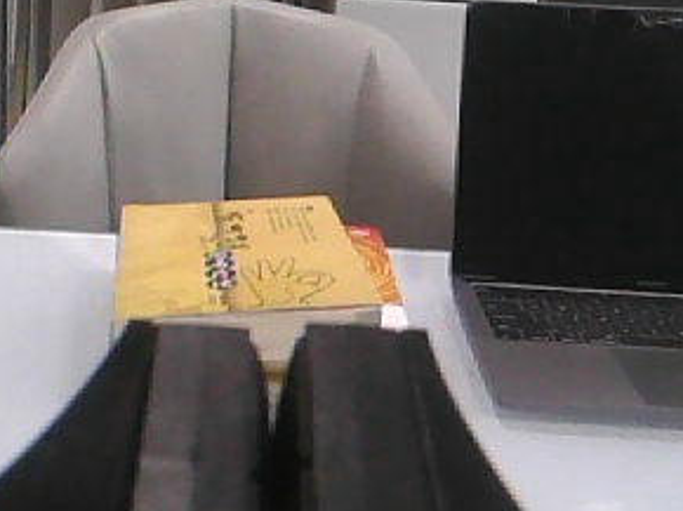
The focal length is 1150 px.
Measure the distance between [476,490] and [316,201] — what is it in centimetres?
71.9

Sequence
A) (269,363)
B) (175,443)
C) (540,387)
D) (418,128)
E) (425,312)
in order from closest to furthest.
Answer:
1. (175,443)
2. (269,363)
3. (540,387)
4. (425,312)
5. (418,128)

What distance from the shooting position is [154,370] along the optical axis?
0.346 ft

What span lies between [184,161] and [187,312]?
578mm

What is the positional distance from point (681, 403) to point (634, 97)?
25.6cm

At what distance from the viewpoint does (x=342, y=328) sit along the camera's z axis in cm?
11.3

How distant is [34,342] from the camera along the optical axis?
72.0 centimetres

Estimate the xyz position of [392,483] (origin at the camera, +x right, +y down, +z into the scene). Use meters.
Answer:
(0.004, 0.017, 0.090)

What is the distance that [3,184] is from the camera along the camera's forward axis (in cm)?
106.3

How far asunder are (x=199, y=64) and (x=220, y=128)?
70mm

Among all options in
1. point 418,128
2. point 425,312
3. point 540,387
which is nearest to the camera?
point 540,387

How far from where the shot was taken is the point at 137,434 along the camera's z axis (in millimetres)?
95

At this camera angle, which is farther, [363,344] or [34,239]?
[34,239]

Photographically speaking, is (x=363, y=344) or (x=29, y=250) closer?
(x=363, y=344)

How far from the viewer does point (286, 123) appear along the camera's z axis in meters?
1.196

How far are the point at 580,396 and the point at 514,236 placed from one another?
198 millimetres

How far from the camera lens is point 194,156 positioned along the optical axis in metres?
1.183

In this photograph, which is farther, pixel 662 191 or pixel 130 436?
pixel 662 191

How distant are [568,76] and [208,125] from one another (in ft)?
1.535

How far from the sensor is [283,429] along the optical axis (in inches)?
4.09

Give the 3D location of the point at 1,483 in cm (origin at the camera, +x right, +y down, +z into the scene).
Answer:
(-2.5, 1.6, 8.5)

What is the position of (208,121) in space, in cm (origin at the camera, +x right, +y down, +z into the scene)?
(-13.9, -14.0, 119.1)

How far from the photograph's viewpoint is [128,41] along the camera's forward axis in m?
1.154
